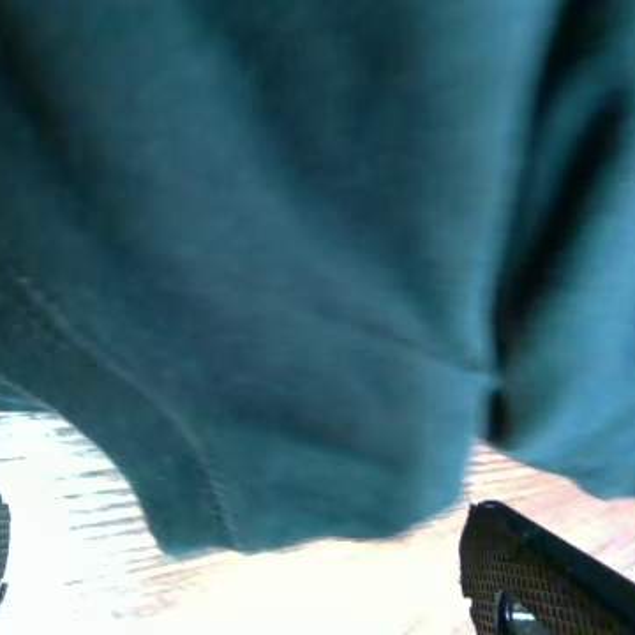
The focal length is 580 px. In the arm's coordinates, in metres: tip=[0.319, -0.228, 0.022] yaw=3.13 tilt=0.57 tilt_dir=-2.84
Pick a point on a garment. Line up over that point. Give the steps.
Garment: at (321, 237)
Spot straight below the gripper: (212, 499)
Gap right in the image ≈ 0.015 m
Gap up in the image ≈ 0.046 m
Image right, in the arm's axes = (cos(yaw), sin(yaw)) = (cos(3.13), sin(3.13)) = (-1.000, 0.012)
Image up, in the arm's axes = (-sin(yaw), cos(yaw)) = (-0.012, -1.000)
Move = gap right × image right + gap up × image up = 0.015 × (-1.000, 0.012) + 0.046 × (-0.012, -1.000) = (-0.016, -0.046) m
Target = tip + move = (0.319, -0.228) + (-0.016, -0.046) = (0.303, -0.274) m
Length of the move = √((-0.016)² + (-0.046)²) = 0.049 m
Lined up already (within 0.02 m)? 0.049 ≥ 0.02, so no
